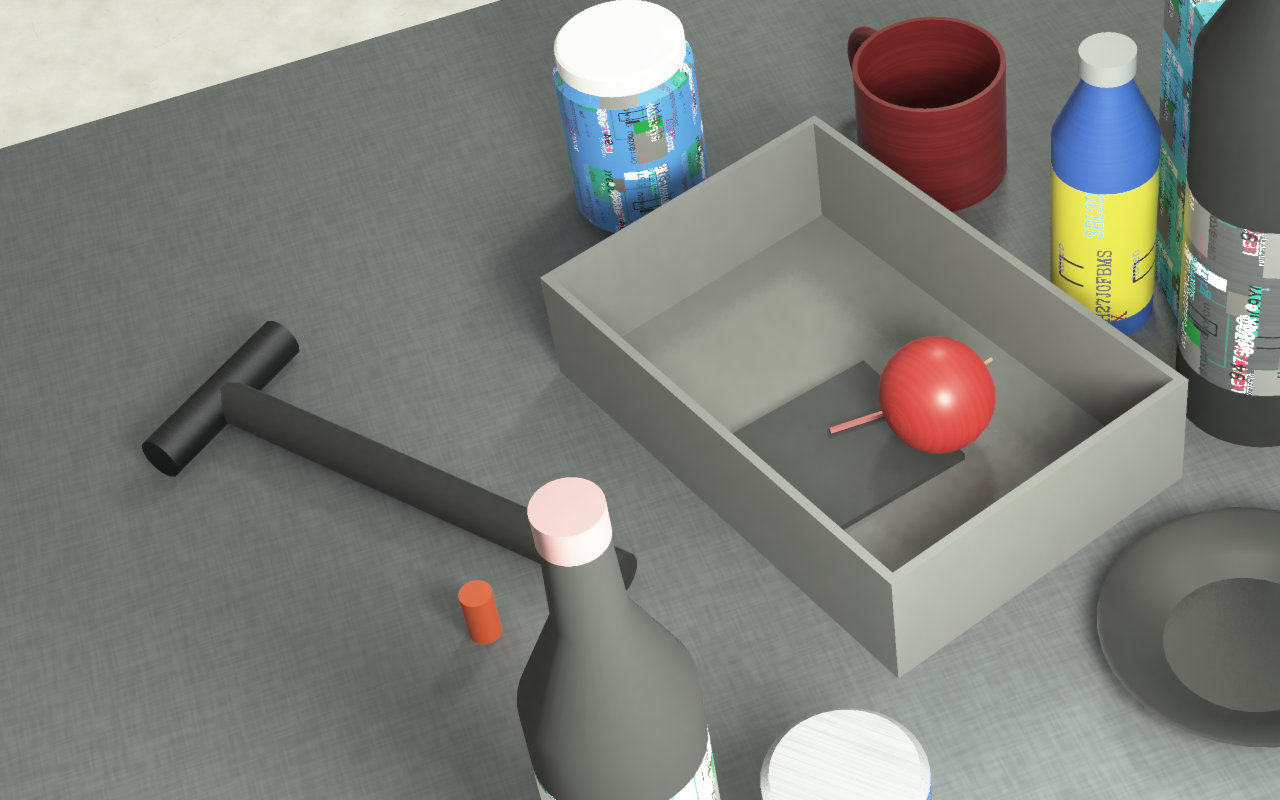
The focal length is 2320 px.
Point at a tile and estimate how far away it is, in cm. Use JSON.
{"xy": [845, 457], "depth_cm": 127.2}
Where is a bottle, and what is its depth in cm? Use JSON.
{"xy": [1106, 187], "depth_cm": 123.7}
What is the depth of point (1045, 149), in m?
1.44
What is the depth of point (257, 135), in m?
1.55
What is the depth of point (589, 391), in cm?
133.3
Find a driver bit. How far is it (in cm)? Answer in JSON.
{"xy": [856, 422], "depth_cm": 128.5}
